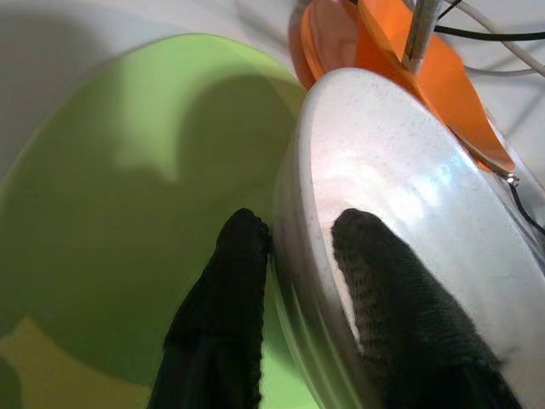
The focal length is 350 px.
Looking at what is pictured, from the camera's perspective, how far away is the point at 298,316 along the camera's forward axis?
82 millimetres

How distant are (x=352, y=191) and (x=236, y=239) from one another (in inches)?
4.03

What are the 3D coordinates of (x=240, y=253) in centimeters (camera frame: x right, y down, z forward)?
(-0.8, 1.1, 7.4)

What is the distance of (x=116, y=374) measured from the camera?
9.1 centimetres

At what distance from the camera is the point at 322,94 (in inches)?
4.36

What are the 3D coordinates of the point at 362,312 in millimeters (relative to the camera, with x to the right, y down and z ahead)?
(18, 22, 71)

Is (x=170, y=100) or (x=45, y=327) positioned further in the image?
(x=170, y=100)

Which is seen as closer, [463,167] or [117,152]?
[117,152]

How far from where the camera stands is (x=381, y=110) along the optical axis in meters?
0.152

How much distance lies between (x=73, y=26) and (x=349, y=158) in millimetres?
133

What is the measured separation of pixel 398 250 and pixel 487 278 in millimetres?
135

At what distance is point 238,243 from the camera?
7.7 centimetres

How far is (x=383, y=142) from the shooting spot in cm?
16.4

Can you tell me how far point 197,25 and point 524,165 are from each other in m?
0.509

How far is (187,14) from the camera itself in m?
0.187

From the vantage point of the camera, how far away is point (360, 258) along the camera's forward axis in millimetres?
78

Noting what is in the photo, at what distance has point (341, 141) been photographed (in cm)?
15.6

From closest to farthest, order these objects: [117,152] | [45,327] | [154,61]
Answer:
[45,327], [117,152], [154,61]

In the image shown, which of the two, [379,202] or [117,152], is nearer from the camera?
[117,152]

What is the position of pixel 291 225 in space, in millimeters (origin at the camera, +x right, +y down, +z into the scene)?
(4, 5, 82)

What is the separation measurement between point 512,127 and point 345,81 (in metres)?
0.460

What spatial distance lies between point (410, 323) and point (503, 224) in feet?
0.496

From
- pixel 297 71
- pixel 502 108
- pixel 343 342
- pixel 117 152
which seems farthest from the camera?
pixel 502 108
